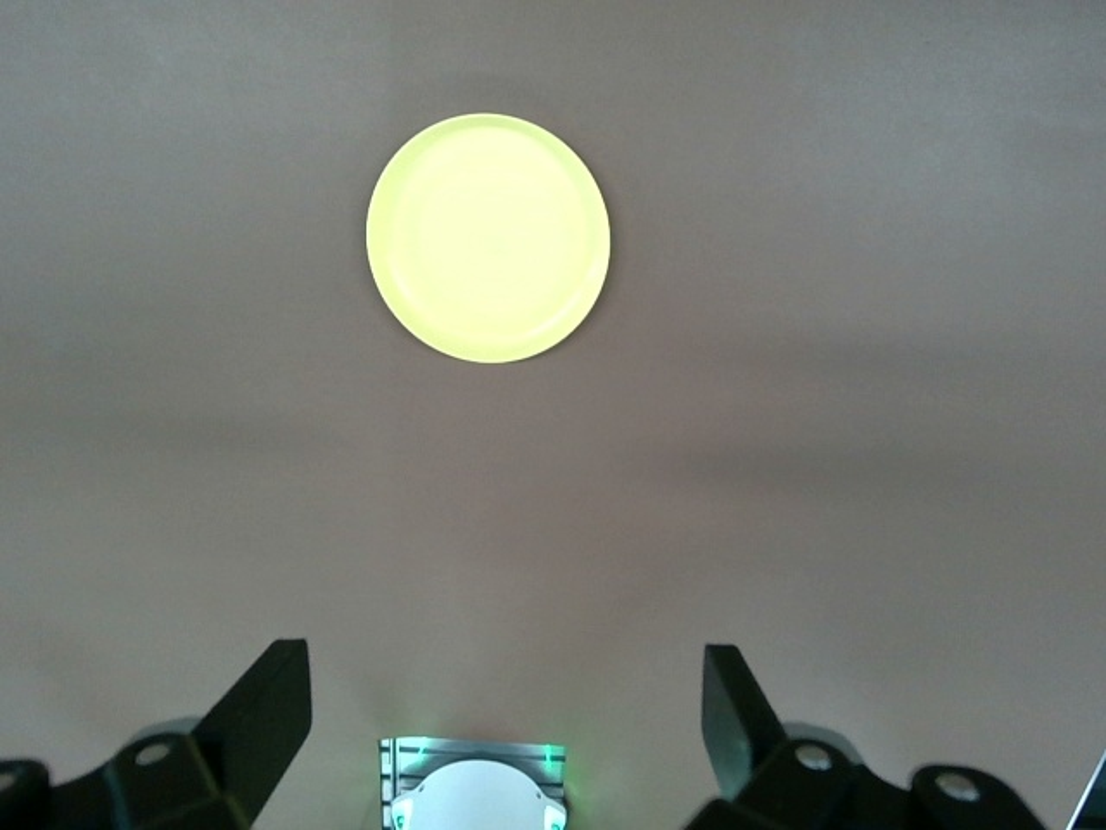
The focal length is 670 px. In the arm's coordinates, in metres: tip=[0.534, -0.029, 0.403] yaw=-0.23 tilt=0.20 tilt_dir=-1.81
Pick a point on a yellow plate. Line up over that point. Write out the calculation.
Yellow plate: pixel (486, 229)
Where the gripper would land: (539, 337)
Offset right in the picture ≈ -0.040 m
Offset up in the picture ≈ 0.084 m
Picture right, in the arm's axes = (cos(yaw), sin(yaw)) = (cos(-0.23), sin(-0.23)) = (0.974, -0.228)
Picture up, in the arm's axes = (-sin(yaw), cos(yaw)) = (0.228, 0.974)
Move = offset right × picture right + offset up × picture up = -0.040 × (0.974, -0.228) + 0.084 × (0.228, 0.974) = (-0.020, 0.091) m
Goal = tip + move = (0.534, -0.029) + (-0.020, 0.091) = (0.514, 0.062) m
Length of the move = √((-0.020)² + 0.091²) = 0.093 m
Lined up to begin with (within 0.02 m)? 0.093 ≥ 0.02, so no
